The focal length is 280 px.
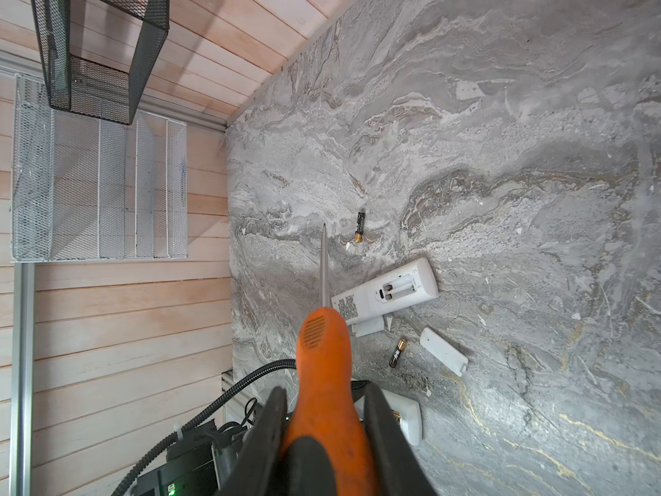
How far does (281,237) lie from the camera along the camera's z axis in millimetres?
608

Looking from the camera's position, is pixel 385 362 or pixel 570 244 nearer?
pixel 570 244

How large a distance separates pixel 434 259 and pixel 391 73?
0.843ft

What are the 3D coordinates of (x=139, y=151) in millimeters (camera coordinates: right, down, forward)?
(-468, -223, 660)

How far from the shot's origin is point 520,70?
0.288m

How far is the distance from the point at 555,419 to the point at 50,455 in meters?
0.932

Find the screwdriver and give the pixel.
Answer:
(321, 343)

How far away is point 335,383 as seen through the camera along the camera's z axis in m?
0.084

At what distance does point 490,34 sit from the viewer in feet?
1.005

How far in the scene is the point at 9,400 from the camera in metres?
0.553

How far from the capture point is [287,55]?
0.615 m

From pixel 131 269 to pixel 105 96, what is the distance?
0.386 metres

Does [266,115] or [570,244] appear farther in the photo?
[266,115]

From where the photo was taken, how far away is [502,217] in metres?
0.302

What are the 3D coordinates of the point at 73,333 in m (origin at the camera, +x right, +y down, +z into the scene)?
(-0.600, 0.186, 0.627)

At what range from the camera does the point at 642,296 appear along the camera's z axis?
9.13 inches

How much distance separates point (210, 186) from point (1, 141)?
1.441 ft

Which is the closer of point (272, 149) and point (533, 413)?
point (533, 413)
